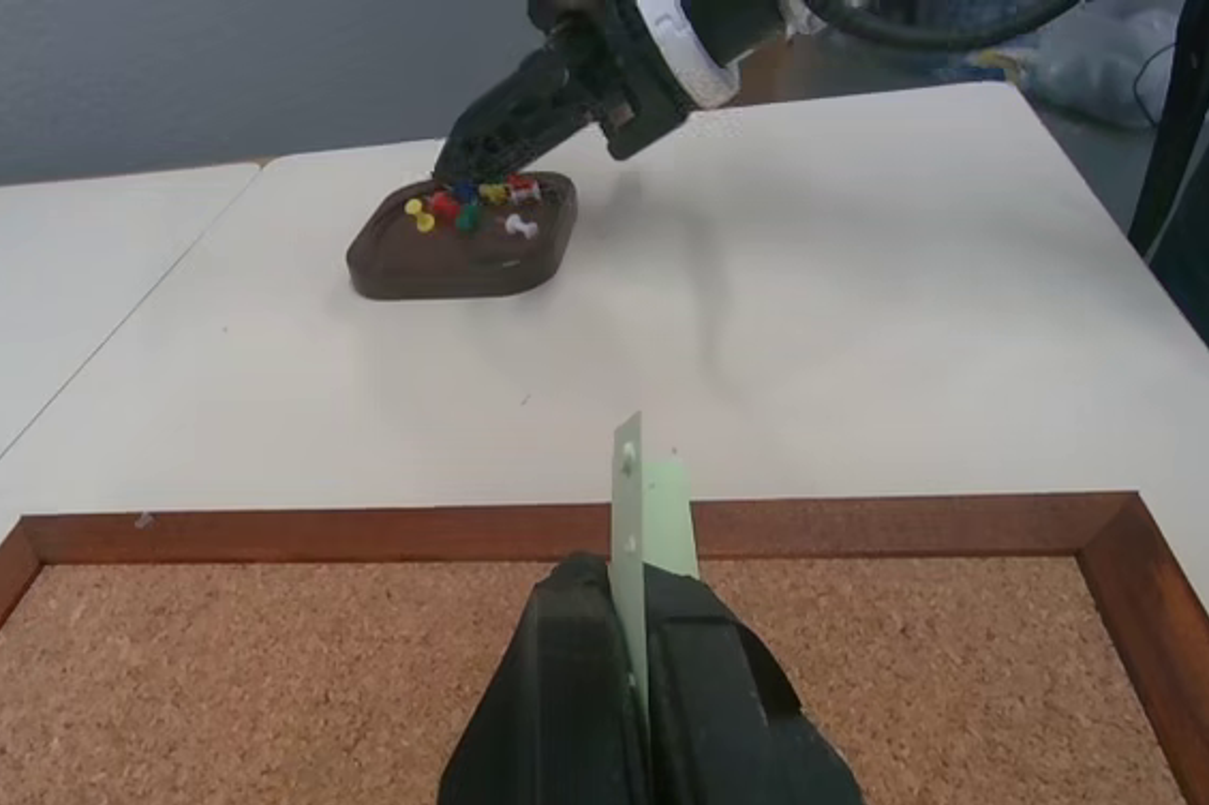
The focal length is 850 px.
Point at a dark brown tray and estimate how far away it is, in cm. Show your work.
Location: (396, 262)
Edge pixels: (350, 247), (570, 230)
Span in pixels = sqrt((570 - 350)^2 + (247 - 230)^2) = 221 px
True span ≈ 9.2 cm
Distance from the camera = focal length * true span / span in pixels = 850 * 9.2 / 221 = 35.4 cm
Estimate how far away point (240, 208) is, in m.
0.44
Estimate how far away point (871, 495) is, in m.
0.21
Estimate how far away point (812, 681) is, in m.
0.17
